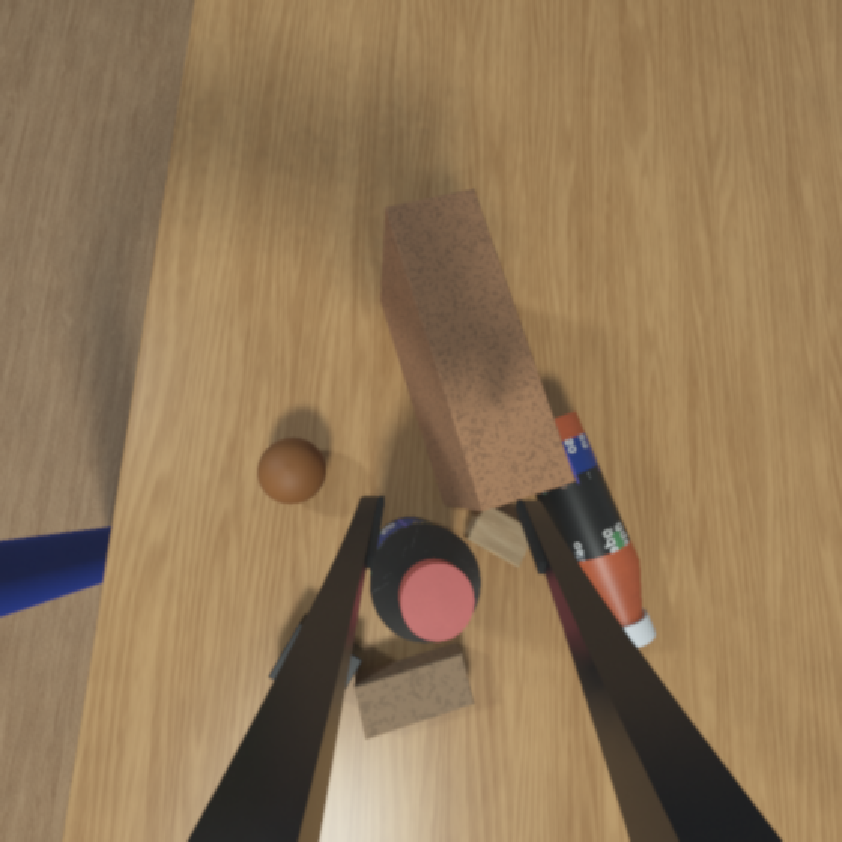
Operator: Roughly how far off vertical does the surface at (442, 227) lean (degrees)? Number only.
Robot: 90
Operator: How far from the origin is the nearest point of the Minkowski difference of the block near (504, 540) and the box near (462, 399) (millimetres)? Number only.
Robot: 5
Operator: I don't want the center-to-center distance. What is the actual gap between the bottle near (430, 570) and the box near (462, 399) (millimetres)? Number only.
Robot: 15
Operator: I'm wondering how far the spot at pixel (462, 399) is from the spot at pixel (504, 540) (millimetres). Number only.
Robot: 132
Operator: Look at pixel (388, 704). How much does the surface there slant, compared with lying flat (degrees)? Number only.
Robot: 0
